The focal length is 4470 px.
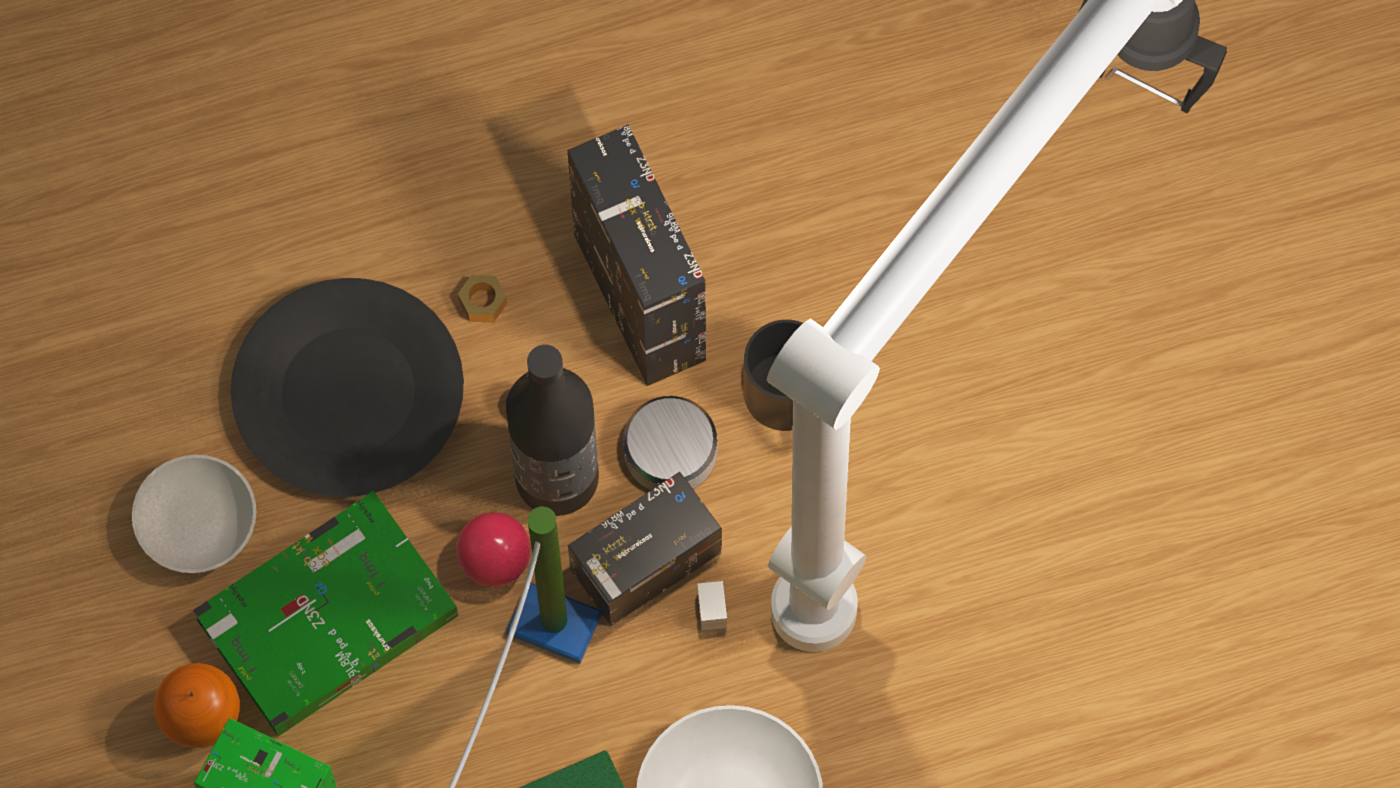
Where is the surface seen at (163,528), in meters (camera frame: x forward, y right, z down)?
(4.021, -0.483, 0.121)

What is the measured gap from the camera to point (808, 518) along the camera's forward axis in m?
3.67

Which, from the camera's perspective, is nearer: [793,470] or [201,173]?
[793,470]

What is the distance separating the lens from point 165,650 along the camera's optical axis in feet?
13.08

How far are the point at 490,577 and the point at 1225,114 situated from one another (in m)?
0.82

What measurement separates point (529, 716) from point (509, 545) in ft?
0.50

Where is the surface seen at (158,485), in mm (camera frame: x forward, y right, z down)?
(4023, -488, 82)

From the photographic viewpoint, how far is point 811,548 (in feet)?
12.29

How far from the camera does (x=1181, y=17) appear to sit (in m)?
3.61

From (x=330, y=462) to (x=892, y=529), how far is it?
511 millimetres

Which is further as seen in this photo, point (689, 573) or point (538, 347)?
point (689, 573)

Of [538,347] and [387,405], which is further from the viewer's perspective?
[387,405]

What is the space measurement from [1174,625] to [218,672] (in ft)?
2.79

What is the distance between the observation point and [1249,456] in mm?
4044

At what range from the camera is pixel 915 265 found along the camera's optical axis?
3.41 meters

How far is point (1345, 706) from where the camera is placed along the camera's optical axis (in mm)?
3965

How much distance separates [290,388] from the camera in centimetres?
406.6
